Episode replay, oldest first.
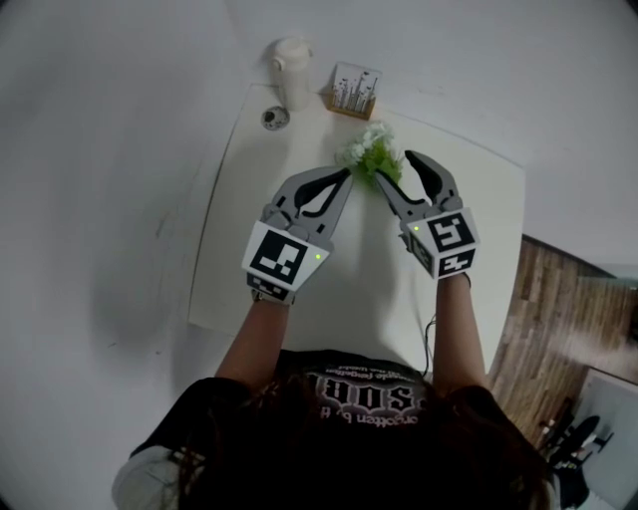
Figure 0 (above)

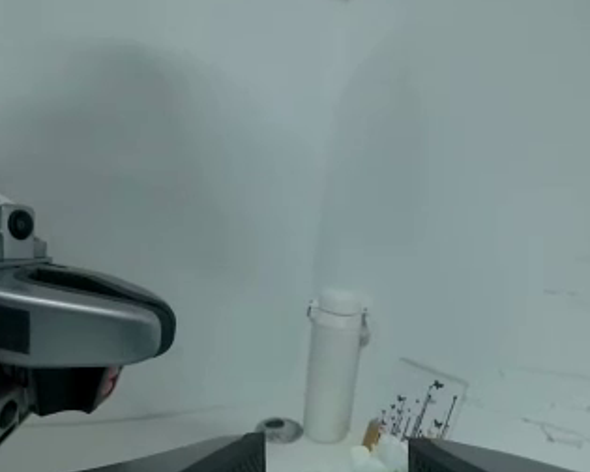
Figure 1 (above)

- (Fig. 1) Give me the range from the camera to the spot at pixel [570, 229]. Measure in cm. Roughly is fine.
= 17
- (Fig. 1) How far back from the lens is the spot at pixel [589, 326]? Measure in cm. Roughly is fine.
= 14
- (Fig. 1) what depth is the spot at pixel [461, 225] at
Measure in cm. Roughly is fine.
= 26
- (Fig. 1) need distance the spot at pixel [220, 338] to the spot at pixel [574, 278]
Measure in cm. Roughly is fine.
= 43
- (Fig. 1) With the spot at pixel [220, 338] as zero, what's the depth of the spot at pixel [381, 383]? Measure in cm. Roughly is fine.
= -10
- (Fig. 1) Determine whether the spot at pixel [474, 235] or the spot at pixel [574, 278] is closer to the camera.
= spot at pixel [574, 278]
